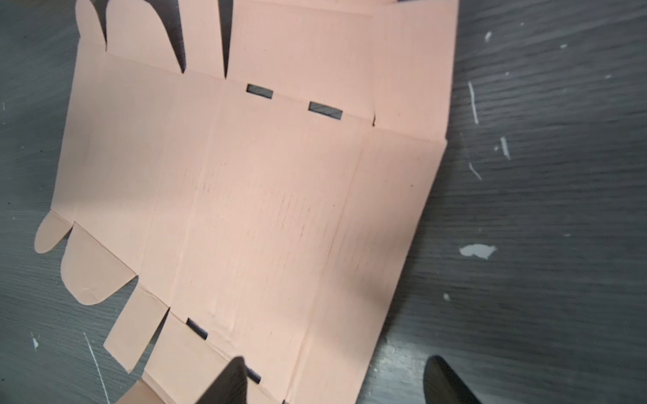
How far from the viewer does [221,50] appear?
0.577 feet

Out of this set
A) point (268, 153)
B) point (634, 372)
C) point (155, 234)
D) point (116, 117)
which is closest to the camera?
point (634, 372)

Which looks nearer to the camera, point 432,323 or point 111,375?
point 432,323

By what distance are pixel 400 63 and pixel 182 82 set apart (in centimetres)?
15.1

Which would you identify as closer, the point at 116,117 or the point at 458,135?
the point at 458,135

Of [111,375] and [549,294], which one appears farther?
[111,375]

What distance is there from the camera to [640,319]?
0.090 metres

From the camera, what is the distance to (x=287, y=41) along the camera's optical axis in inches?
6.08

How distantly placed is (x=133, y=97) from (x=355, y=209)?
0.642 feet

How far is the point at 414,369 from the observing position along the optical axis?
12.5 centimetres

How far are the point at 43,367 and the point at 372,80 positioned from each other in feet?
1.288

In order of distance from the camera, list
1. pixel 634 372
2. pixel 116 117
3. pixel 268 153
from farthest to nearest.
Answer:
pixel 116 117, pixel 268 153, pixel 634 372

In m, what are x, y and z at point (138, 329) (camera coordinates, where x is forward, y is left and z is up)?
(0.216, 0.134, -0.087)

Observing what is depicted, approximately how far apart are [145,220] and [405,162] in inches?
7.48

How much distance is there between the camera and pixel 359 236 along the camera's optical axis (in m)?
0.138

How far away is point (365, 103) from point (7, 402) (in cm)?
48.9

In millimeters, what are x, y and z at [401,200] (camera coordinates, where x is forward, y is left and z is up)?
(129, -35, 1)

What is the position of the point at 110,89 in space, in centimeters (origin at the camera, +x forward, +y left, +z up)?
(24.1, 16.9, 8.4)

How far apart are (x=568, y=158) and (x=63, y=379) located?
40.5 cm

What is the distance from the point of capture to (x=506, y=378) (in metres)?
0.108

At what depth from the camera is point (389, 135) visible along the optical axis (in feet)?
0.432

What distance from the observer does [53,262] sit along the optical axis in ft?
0.935

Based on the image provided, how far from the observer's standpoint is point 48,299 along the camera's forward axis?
28.9 centimetres
